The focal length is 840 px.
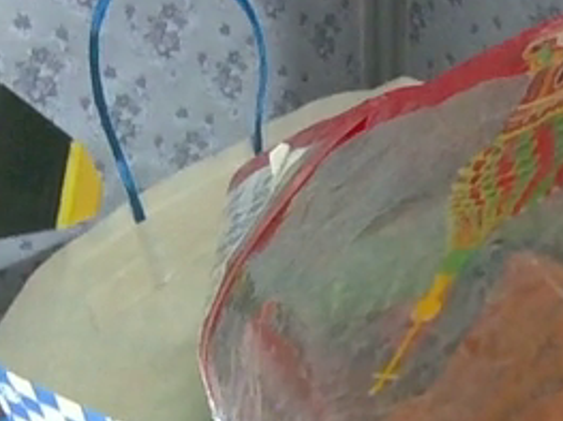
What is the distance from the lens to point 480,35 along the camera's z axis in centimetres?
81.3

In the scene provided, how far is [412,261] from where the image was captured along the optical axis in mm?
85

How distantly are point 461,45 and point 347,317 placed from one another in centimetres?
79.7

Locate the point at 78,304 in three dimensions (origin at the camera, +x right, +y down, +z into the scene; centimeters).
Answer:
(-8.6, 4.1, 37.3)

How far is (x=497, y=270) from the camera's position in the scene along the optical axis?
0.234ft

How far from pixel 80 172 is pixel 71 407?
0.090m

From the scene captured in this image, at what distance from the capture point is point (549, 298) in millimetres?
63

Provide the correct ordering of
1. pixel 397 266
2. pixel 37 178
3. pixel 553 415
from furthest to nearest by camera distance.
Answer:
pixel 37 178
pixel 397 266
pixel 553 415

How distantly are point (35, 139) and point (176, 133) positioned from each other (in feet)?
1.688

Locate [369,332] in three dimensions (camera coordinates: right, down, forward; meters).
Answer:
(0.008, 0.012, 0.079)

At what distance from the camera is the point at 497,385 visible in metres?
0.060

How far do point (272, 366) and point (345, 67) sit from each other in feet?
2.801

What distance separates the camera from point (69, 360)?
0.355 m

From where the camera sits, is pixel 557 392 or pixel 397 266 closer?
pixel 557 392

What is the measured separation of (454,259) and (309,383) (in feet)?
0.061

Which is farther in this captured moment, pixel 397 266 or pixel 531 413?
pixel 397 266

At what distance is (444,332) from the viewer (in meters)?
0.070

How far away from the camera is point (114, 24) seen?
0.747 meters

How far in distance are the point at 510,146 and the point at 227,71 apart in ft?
2.498

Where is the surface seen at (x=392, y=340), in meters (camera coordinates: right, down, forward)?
(0.010, 0.012, 0.075)

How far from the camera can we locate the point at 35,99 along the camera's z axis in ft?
2.417

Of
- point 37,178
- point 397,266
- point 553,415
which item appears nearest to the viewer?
point 553,415

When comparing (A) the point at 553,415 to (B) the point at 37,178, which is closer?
(A) the point at 553,415
